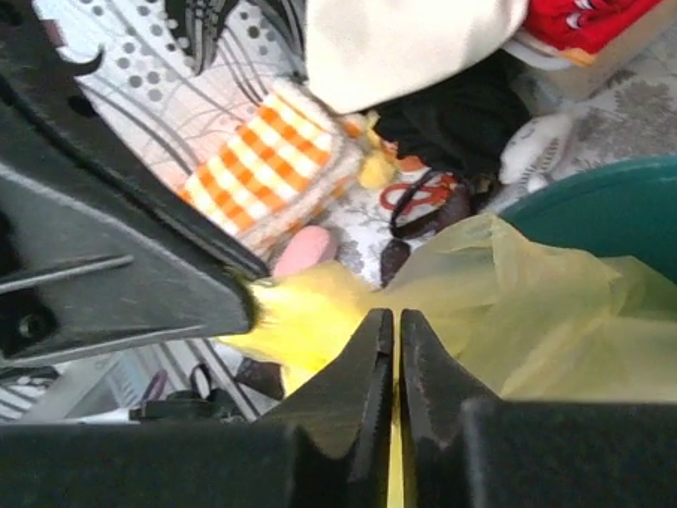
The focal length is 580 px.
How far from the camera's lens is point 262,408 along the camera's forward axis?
639 millimetres

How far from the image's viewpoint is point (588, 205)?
11.00 inches

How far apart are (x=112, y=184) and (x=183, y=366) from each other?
0.624 meters

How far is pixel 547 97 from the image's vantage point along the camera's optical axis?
628 millimetres

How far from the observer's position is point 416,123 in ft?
2.029

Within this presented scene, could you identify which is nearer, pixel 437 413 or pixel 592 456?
pixel 592 456

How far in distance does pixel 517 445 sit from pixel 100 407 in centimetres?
81.1

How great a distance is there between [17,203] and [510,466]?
131mm

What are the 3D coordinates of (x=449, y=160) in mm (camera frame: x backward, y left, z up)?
(-591, -114, 96)

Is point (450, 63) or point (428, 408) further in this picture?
point (450, 63)

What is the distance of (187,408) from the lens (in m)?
0.518

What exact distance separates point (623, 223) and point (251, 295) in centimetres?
22.8

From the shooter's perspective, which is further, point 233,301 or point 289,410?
point 233,301

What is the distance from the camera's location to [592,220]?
0.939 feet

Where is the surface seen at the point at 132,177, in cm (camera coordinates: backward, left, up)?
(-13.3, 4.5, 1.7)

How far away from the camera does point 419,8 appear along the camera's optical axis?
0.609 metres

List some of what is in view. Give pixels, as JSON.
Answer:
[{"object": "bag", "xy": [586, 329]}]

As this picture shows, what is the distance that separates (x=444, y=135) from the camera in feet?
1.932
